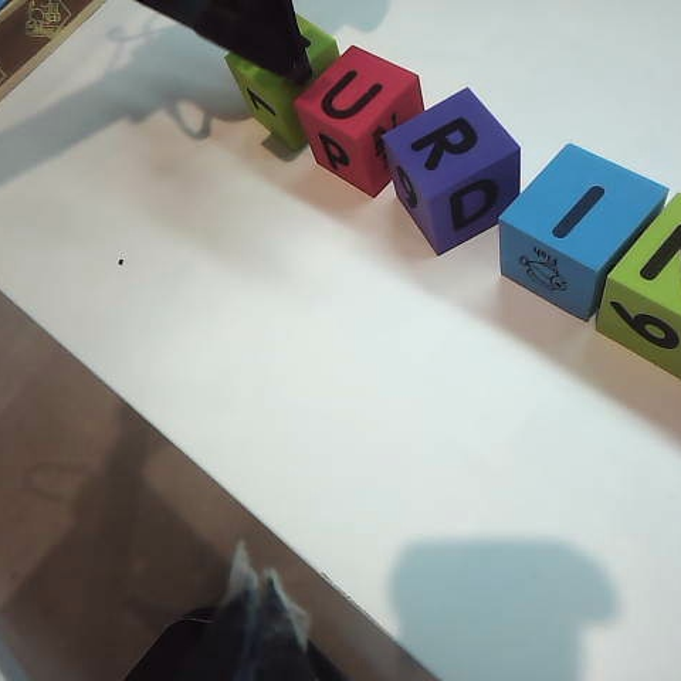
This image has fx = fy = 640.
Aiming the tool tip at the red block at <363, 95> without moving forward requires 28 mm right and 11 mm up.
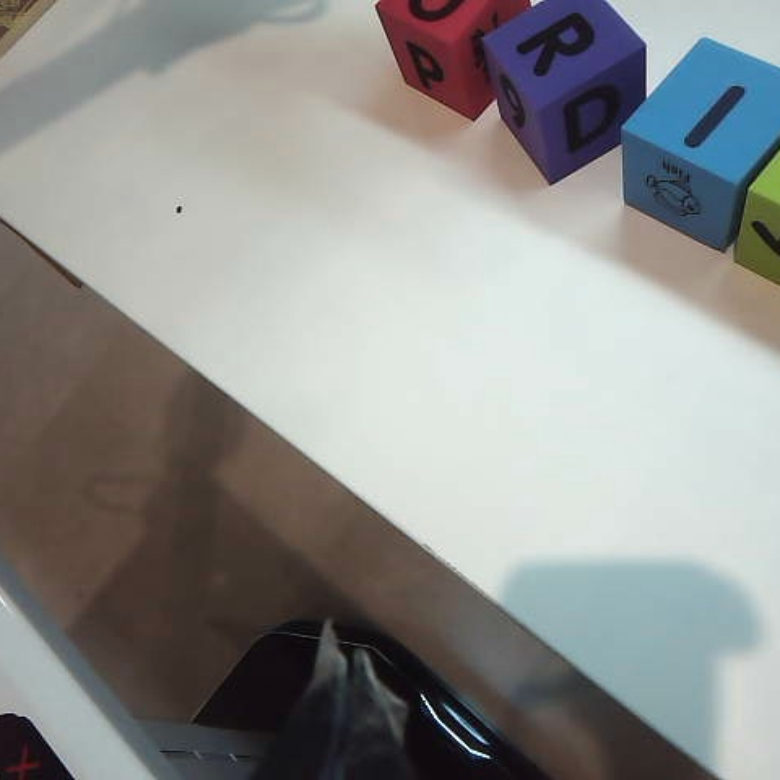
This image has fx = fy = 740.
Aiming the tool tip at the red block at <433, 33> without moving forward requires 10 mm right and 43 mm up.
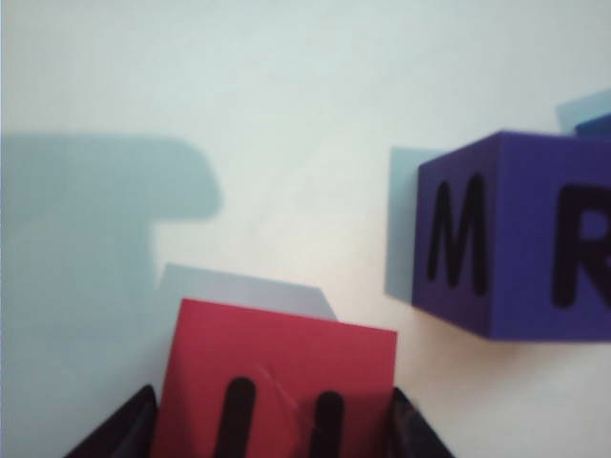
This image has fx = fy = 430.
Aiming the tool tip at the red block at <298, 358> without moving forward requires 6 mm right and 6 mm up.
